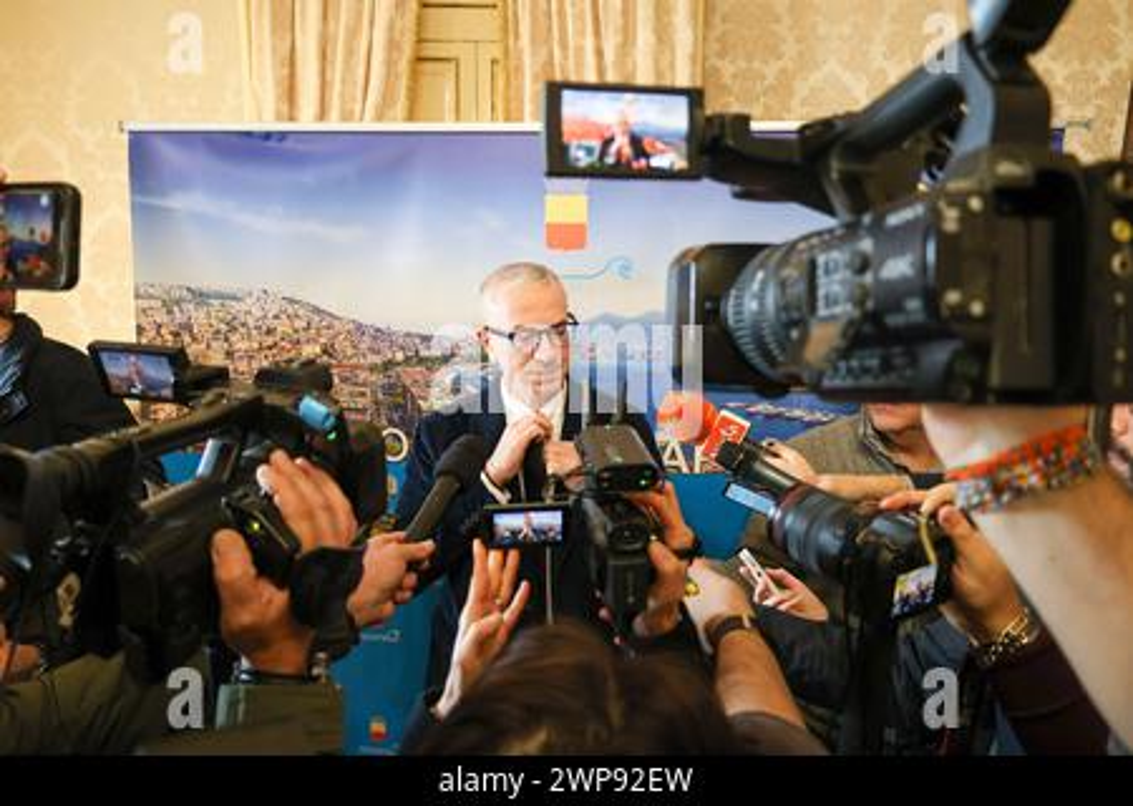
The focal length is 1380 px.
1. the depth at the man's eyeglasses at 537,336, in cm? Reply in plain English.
Measured from the camera, the man's eyeglasses at 537,336 is 189.3 cm away.
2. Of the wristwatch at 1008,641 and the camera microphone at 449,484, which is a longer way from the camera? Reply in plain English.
Measured from the camera, the farther of the wristwatch at 1008,641 and the camera microphone at 449,484 is the camera microphone.
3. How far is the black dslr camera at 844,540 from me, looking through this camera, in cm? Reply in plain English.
The z-distance from the camera to the black dslr camera at 844,540 is 123.1 cm.
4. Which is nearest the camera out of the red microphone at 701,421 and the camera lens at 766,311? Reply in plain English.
When the red microphone at 701,421 and the camera lens at 766,311 are compared by distance to the camera, the closer is the camera lens.
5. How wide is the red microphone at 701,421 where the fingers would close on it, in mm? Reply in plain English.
To fit around the red microphone at 701,421, the fingers should spread 67 mm.
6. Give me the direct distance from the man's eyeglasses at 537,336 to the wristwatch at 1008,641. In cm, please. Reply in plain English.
The actual distance between the man's eyeglasses at 537,336 and the wristwatch at 1008,641 is close to 83.3 cm.
